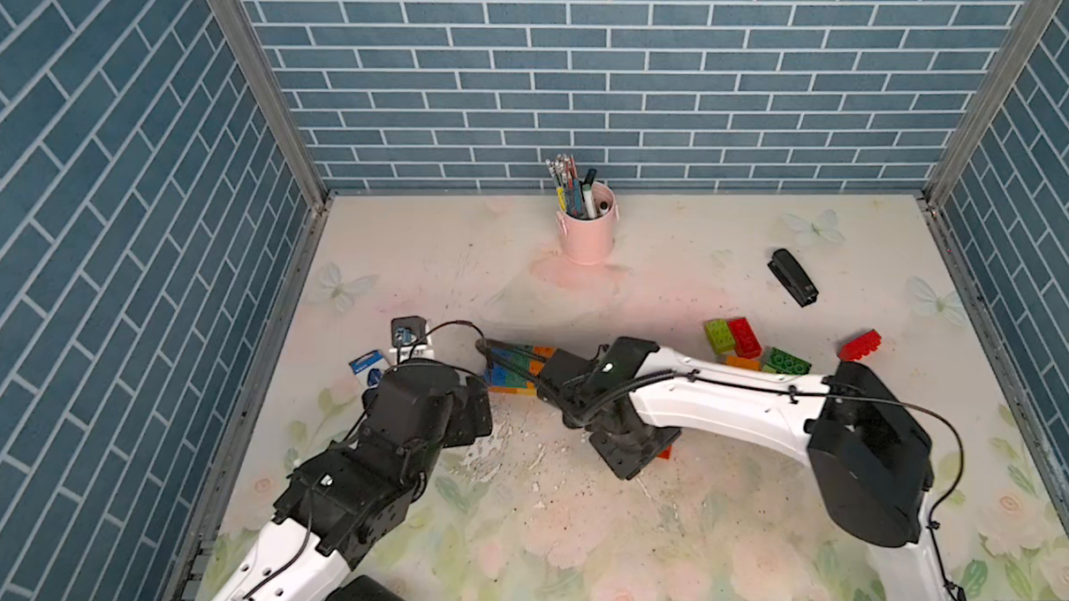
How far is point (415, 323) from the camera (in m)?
0.673
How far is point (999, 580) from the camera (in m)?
0.814
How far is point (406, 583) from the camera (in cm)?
80.4
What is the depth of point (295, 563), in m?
0.481
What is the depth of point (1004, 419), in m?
0.960
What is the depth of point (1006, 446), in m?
0.928
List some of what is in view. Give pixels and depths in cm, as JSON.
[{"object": "pens in cup", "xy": [582, 205], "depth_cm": 106.9}, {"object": "black stapler", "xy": [803, 292], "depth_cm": 106.7}, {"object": "pink pen cup", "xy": [587, 240], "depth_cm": 108.9}]
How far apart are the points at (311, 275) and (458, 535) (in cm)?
52.6
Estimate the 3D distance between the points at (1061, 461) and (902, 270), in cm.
36.1
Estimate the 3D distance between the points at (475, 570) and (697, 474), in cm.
31.6
